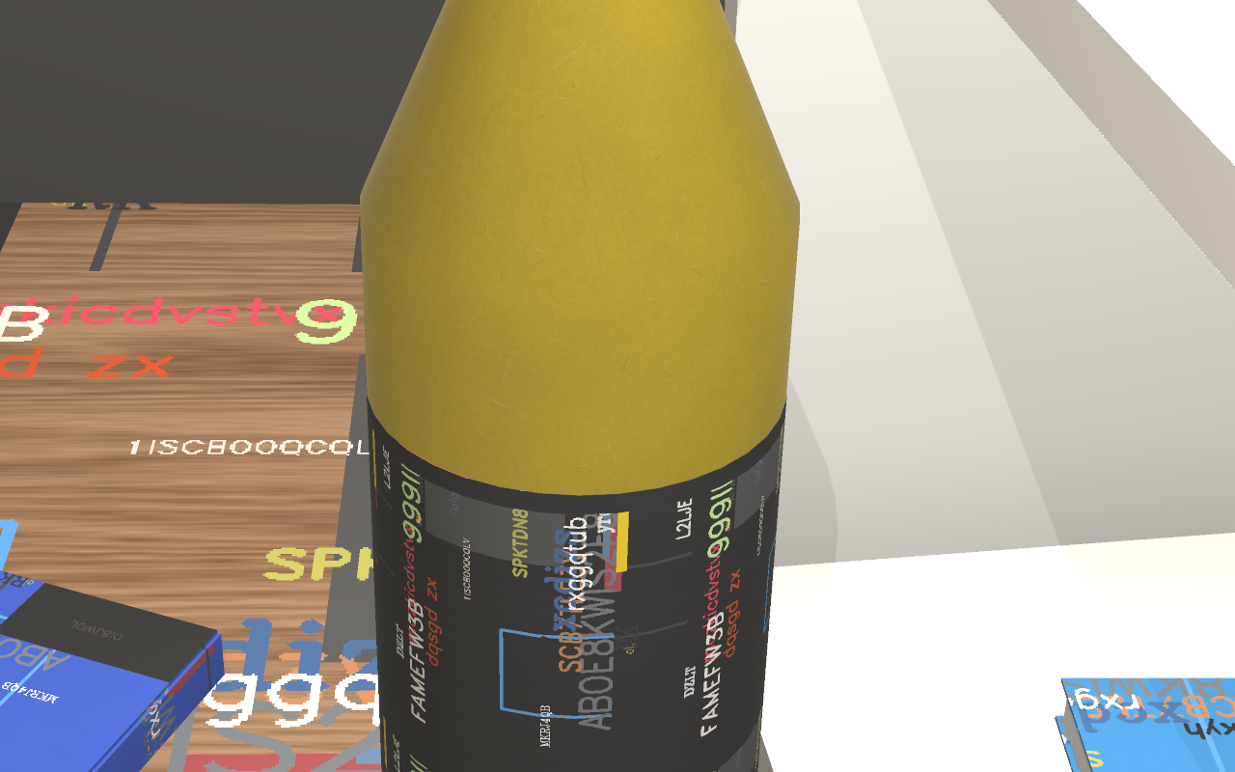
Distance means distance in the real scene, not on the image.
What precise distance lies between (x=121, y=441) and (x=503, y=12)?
34.4cm

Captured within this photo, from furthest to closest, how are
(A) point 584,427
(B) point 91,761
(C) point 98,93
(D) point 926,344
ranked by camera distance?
(C) point 98,93
(D) point 926,344
(B) point 91,761
(A) point 584,427

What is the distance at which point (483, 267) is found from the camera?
0.34 meters

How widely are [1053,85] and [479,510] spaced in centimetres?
22.0

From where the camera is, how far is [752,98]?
0.36 meters

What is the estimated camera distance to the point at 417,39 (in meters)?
0.94

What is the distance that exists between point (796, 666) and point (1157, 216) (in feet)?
0.47

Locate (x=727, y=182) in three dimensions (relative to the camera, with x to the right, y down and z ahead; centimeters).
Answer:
(1.8, -3.3, 34.6)

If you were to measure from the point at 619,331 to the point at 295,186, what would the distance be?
65.9 cm

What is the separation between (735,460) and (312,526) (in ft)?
0.87

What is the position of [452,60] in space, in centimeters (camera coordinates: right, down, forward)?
(-2.6, -5.2, 34.3)

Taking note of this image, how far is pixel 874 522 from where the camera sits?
1.882ft

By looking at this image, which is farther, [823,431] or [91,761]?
[823,431]

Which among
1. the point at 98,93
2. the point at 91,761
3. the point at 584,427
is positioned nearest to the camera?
the point at 584,427

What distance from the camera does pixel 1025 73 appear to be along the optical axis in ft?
1.68

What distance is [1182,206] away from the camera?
257mm

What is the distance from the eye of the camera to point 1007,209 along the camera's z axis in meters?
0.53

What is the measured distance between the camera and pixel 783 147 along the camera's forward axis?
512 millimetres

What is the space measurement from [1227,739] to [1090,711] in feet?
0.10

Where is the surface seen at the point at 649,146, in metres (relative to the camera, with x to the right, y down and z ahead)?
(0.005, -0.038, 0.337)

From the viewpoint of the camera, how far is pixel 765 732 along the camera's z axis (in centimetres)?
51.7

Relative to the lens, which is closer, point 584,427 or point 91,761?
point 584,427

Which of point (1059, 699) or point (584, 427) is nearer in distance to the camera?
point (584, 427)
